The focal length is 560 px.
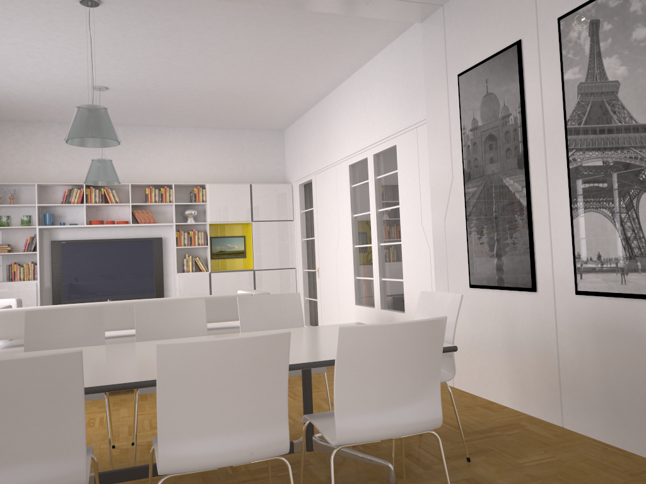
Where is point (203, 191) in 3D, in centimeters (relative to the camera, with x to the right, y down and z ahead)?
(-199, -65, 932)

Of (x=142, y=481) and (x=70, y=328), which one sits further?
(x=70, y=328)

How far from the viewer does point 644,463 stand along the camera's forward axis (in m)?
3.01

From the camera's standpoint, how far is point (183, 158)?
9.56 meters

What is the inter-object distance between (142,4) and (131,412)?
11.5ft

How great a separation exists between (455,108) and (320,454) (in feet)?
9.73

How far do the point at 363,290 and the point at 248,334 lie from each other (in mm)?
3767

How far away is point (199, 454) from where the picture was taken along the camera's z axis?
195 cm

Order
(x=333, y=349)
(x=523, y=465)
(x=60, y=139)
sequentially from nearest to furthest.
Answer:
(x=333, y=349), (x=523, y=465), (x=60, y=139)

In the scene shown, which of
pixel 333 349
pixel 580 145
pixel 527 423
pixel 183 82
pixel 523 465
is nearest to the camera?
pixel 333 349

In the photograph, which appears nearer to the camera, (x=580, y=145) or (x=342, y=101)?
(x=580, y=145)

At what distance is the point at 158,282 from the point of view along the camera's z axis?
9135mm

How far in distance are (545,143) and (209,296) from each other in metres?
3.33

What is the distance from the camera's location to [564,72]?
355 centimetres

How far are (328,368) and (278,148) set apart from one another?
5.24m

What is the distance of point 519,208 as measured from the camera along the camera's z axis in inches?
157

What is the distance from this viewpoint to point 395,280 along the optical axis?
6.30 metres

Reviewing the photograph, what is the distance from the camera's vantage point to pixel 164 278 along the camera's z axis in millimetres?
9253

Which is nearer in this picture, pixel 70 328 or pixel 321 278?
pixel 70 328

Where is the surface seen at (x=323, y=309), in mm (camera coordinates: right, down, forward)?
(14, 1200, 8438)

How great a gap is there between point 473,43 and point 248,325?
283 centimetres

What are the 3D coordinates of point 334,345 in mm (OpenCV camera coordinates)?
(61, 604, 2942)

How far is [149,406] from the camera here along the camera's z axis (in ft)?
15.4
